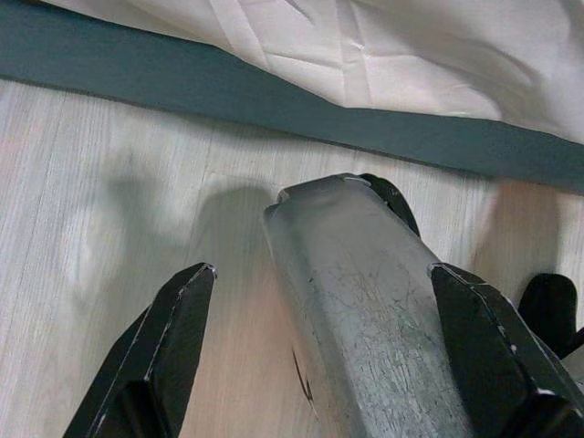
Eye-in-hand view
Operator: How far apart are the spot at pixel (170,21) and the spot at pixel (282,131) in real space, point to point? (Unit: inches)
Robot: Straight line: 11.5 in.
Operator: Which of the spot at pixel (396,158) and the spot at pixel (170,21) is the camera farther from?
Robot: The spot at pixel (396,158) lies farther out.
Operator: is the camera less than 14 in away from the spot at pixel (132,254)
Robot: nope
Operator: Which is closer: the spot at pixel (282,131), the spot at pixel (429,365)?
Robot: Going with the spot at pixel (429,365).
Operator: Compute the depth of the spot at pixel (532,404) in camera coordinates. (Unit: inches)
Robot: It's about 2.7 in away.
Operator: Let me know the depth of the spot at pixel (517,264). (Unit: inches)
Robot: 20.8 in from the camera.
